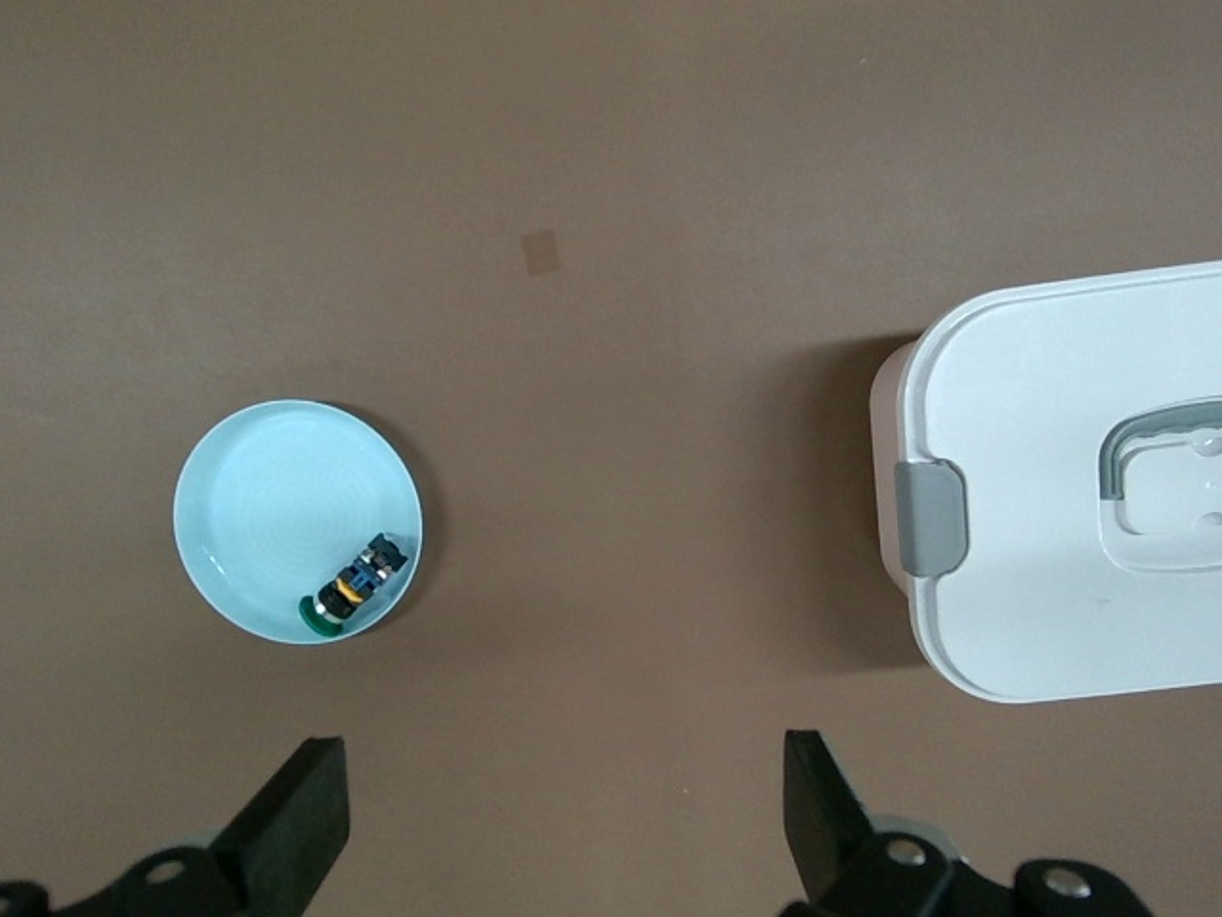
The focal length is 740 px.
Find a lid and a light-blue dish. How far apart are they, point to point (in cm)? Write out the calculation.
Lid: at (1058, 476), depth ~ 40.5 cm
Light-blue dish: at (291, 486), depth ~ 55.9 cm
Gap in the image plane ~ 49.1 cm
Depth gap = 55.9 - 40.5 = 15.4 cm
Distance = sqrt(gap in the image plane**2 + depth gap**2) = sqrt(49.1**2 + 15.4**2) = 51.5 cm
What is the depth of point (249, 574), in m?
0.566
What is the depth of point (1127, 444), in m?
0.404
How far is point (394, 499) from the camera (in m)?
0.558
